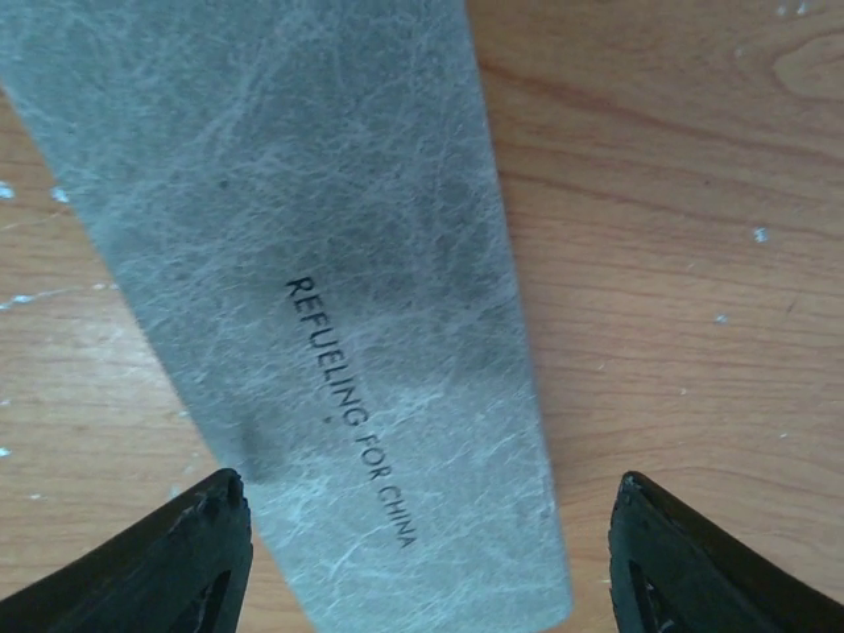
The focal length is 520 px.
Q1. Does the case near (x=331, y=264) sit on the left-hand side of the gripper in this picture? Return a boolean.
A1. True

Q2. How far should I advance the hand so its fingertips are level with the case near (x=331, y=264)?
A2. 0.8 cm

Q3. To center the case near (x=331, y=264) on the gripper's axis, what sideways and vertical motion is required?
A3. Left 1.6 cm; up 4.1 cm

